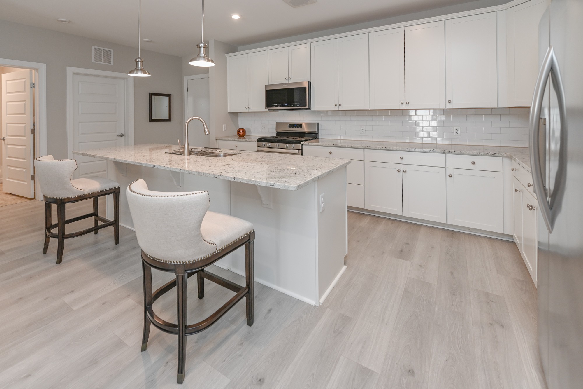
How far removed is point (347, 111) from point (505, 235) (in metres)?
2.46

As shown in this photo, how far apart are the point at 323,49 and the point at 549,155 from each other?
3548 millimetres

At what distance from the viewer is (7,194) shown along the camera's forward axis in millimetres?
4934

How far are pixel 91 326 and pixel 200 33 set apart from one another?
4.15 meters

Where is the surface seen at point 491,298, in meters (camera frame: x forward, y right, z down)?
(2.01, 1.29, 0.67)

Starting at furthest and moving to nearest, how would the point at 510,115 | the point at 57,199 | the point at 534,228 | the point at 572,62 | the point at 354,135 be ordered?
the point at 354,135, the point at 510,115, the point at 57,199, the point at 534,228, the point at 572,62

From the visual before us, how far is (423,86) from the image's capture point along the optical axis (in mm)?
3508

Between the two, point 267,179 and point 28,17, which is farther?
point 28,17

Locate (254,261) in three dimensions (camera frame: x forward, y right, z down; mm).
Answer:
(2266, -270, 483)

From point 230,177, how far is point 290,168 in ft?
1.44

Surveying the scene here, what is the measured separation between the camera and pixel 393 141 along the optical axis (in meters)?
4.06

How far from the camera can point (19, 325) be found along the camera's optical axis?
5.77ft

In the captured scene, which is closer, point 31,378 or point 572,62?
point 572,62

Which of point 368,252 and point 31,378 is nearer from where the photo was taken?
point 31,378

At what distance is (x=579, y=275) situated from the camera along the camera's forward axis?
888 mm

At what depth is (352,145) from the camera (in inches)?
148

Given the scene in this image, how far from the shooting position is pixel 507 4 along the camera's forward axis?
2.95 m

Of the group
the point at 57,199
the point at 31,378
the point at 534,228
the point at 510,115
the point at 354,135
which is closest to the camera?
the point at 31,378

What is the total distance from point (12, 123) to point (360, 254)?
5.47 m

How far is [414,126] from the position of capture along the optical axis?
391 cm

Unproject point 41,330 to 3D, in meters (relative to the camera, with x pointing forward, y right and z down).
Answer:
(1.73, -1.38, 0.75)

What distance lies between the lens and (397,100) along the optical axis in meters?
3.69

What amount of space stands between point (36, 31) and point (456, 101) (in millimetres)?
5479
